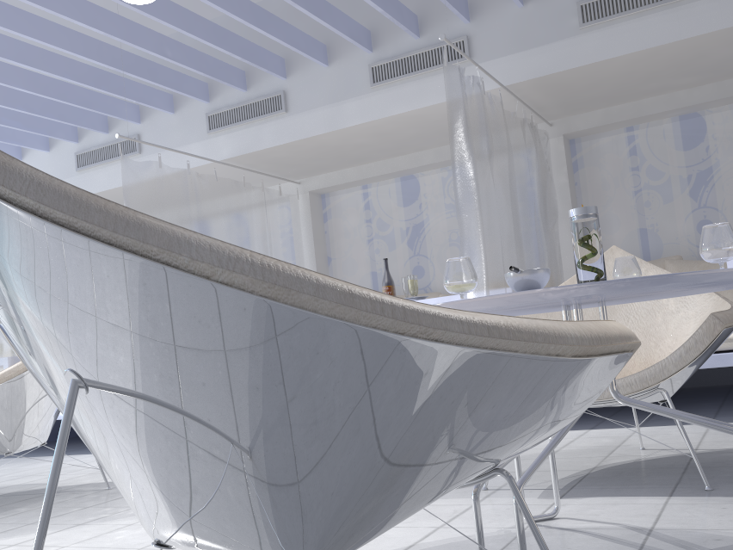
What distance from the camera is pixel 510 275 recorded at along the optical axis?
4.43 ft

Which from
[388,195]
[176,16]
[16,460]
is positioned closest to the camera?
[176,16]

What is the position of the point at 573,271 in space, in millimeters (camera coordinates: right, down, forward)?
(1489, -25, 5448)

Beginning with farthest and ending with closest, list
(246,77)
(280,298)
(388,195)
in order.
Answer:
(388,195) → (246,77) → (280,298)

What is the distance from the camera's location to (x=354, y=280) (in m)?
6.54

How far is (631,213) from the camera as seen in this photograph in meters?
5.46

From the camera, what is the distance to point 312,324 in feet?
2.44

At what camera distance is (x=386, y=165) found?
621cm

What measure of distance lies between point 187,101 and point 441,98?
2125 millimetres

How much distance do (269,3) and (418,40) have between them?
49.8 inches

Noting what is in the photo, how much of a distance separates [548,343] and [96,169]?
240 inches

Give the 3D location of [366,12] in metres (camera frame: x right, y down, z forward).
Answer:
(0.00, -1.77, 5.20)

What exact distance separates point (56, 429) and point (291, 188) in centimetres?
291

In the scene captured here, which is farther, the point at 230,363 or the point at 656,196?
the point at 656,196

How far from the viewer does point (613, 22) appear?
441 cm

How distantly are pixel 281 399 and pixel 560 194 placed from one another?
5.01 meters

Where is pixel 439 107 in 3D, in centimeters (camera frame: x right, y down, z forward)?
(48, -109, 500)

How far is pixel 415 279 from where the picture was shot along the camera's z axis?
4.96m

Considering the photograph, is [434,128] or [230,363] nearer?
[230,363]

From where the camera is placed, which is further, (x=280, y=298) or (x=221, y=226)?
(x=221, y=226)

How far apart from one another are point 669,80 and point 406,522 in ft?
12.9

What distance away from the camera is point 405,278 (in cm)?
499

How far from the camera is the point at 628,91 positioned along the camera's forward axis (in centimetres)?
506
